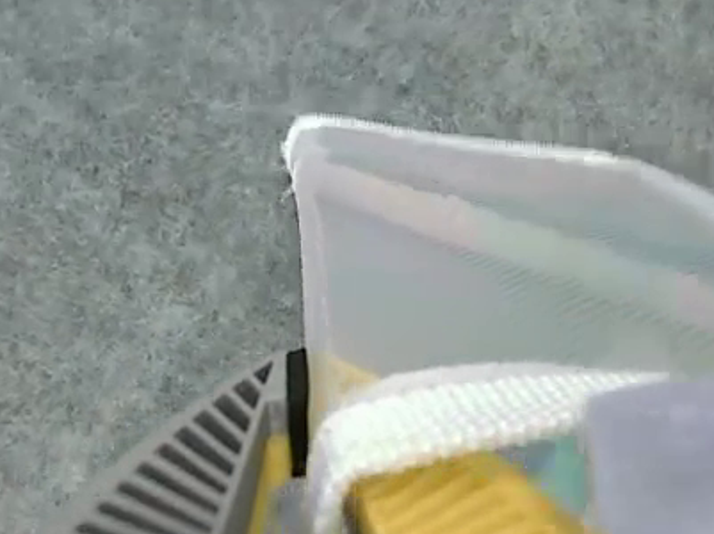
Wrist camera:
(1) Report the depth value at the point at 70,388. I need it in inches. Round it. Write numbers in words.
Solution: eleven inches
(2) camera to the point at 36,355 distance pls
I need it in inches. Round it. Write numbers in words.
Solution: ten inches
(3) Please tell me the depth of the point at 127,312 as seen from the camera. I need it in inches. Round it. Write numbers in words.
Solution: eleven inches
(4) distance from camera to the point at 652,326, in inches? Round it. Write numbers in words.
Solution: ten inches
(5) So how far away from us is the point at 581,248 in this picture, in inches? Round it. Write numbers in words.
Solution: ten inches
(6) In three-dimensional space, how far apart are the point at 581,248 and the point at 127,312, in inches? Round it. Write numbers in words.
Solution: six inches
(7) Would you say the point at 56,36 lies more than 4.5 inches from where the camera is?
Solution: yep
